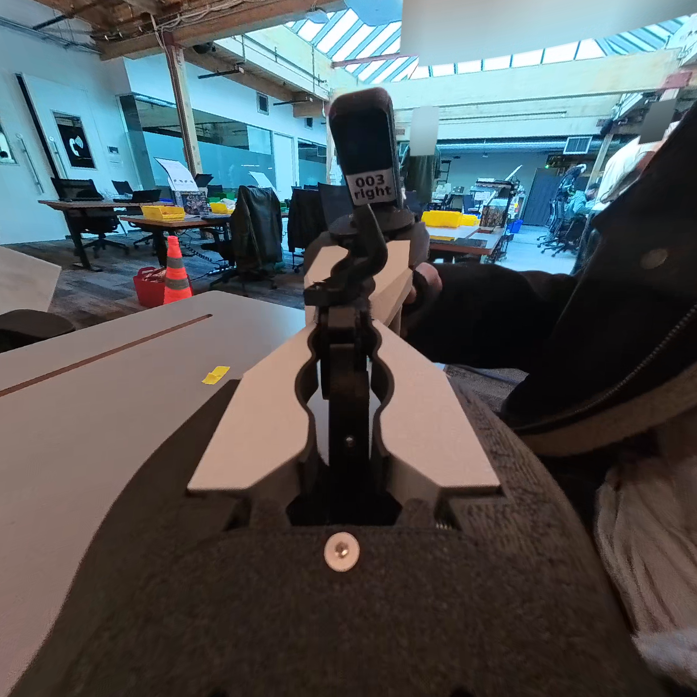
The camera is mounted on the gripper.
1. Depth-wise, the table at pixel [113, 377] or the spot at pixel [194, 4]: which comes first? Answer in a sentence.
Depth-wise, of the table at pixel [113, 377] and the spot at pixel [194, 4], the nearer is the table at pixel [113, 377].
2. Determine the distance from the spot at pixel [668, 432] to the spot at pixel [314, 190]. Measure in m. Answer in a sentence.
The spot at pixel [668, 432] and the spot at pixel [314, 190] are 3.52 m apart.
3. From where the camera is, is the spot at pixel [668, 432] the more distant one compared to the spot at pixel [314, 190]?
no
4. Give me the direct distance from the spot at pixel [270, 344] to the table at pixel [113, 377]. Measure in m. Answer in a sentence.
A straight line from the spot at pixel [270, 344] to the table at pixel [113, 377] would be 0.27 m long.
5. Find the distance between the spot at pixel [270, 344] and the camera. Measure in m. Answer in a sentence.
The range from the camera to the spot at pixel [270, 344] is 0.63 m.
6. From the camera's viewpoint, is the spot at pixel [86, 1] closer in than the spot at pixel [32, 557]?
no
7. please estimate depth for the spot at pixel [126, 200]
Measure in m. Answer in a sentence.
The distance from the camera to the spot at pixel [126, 200] is 3.76 m.
